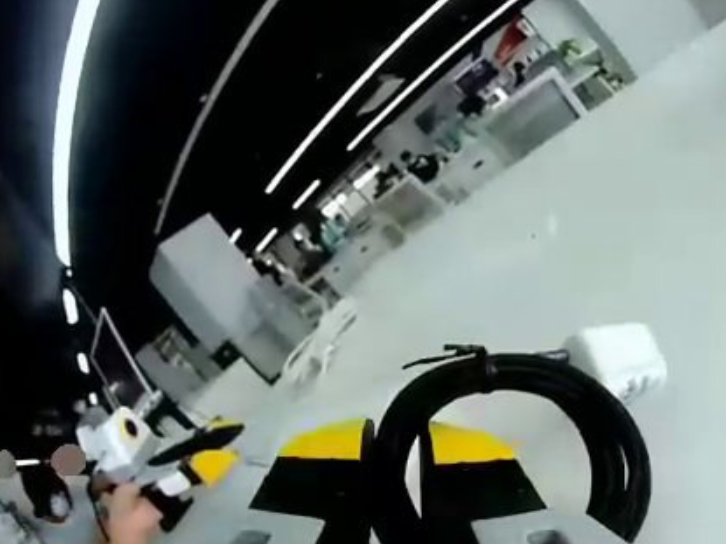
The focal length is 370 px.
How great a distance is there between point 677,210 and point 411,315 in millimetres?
391

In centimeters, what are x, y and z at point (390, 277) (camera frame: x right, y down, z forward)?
(6.9, 1.3, 92.3)

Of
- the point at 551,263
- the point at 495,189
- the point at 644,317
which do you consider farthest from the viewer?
the point at 495,189

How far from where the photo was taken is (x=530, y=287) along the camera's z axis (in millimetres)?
353

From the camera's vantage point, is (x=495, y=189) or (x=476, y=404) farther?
(x=495, y=189)

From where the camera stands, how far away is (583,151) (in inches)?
22.04

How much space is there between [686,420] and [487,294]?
302 millimetres

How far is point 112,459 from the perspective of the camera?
0.30 meters

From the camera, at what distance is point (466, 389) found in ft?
0.39

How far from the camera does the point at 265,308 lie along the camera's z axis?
13.536 feet

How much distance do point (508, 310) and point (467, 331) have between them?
0.05 meters

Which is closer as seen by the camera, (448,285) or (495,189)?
(448,285)

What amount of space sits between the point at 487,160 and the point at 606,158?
5.763 ft

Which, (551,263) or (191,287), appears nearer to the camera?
(551,263)

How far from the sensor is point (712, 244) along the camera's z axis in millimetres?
181

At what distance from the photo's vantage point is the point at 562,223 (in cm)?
39.9

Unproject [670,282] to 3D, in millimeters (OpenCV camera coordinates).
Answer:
(217, 9, 198)

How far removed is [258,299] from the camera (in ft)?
13.87

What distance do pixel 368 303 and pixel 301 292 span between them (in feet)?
9.07

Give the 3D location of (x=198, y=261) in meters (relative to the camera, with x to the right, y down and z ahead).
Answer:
(-2.186, -0.130, 4.611)

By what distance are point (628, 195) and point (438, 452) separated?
15.08 inches

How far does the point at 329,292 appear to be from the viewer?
341.4 centimetres

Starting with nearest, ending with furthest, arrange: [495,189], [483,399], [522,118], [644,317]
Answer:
[644,317] → [483,399] → [495,189] → [522,118]
